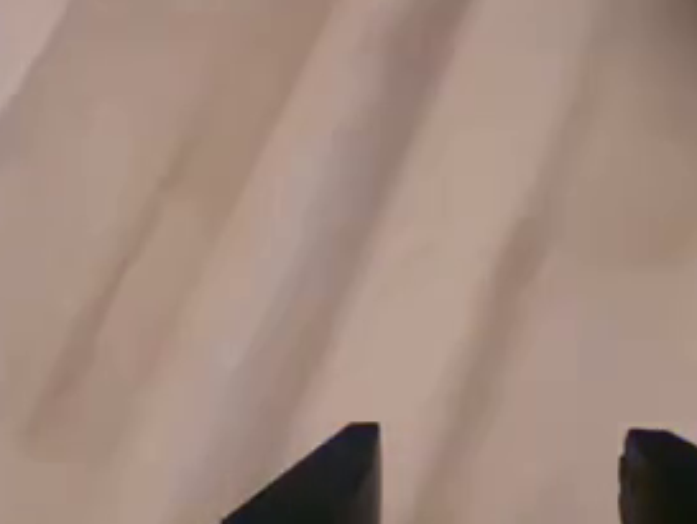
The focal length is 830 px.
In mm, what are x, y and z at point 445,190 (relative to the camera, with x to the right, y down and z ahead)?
(30, -22, 252)

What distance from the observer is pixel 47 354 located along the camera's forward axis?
24.8 cm

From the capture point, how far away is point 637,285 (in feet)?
0.753

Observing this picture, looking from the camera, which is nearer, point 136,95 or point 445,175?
point 445,175

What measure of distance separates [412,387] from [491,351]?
24mm

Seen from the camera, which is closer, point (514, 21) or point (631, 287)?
point (631, 287)

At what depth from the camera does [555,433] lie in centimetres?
21.5

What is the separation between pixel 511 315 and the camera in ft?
0.759

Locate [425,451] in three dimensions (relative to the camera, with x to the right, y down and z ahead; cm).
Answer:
(2.1, 5.1, 21.8)

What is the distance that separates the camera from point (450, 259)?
0.794 ft

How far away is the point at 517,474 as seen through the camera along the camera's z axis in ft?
0.695

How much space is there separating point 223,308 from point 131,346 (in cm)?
2.9

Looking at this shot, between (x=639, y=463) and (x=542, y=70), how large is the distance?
0.639ft

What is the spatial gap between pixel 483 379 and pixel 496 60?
0.359 feet

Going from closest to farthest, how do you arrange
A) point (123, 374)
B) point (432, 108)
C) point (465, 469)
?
point (465, 469) < point (123, 374) < point (432, 108)

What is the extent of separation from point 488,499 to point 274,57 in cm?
16.2

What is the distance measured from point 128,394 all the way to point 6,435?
0.036 m

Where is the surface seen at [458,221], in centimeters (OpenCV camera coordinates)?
(3.3, -1.2, 24.7)

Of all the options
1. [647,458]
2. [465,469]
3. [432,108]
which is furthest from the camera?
[432,108]

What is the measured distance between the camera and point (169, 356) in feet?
0.793

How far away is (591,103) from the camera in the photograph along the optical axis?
258 mm

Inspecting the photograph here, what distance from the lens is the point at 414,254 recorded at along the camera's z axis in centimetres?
24.4

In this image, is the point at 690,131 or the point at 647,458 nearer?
the point at 647,458
